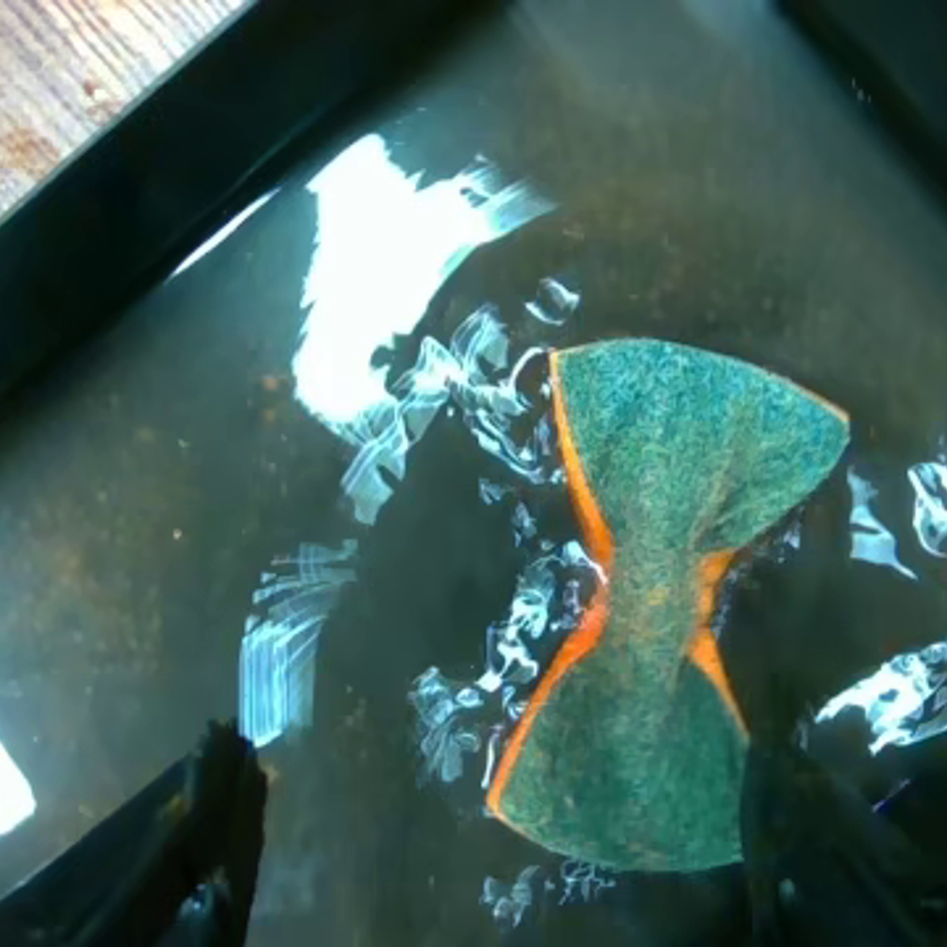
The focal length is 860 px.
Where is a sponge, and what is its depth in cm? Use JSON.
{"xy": [701, 445], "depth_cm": 14.3}
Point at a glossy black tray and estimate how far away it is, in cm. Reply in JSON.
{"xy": [872, 209], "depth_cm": 17.5}
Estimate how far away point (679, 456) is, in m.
0.143
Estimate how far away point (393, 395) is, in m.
0.173
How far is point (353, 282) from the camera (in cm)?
17.4
